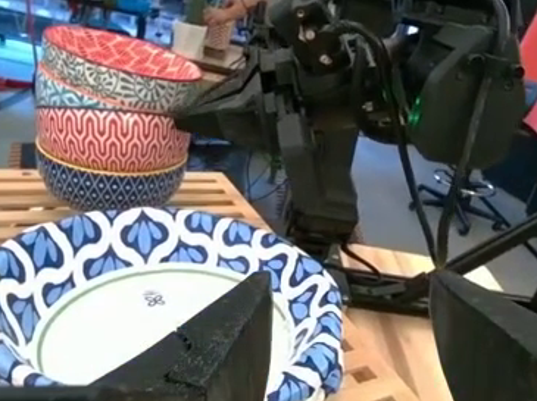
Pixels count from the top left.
**Question:** Width of the near-edge bowl seen at 103,140 please. (Unit: meters)
**Answer:** 0.046 m

**Question:** Find the depth of the small bowl seen at 90,190. (Unit: meters)
**Answer:** 0.367 m

**Question:** Which has the larger distance to the camera, the wide blue-and-white bowl seen at 71,254 or the near-edge bowl seen at 103,140?
**Answer:** the near-edge bowl

**Question:** Tell me how long the near-edge bowl seen at 103,140 is, end to end. (Unit: meters)
**Answer:** 0.113 m

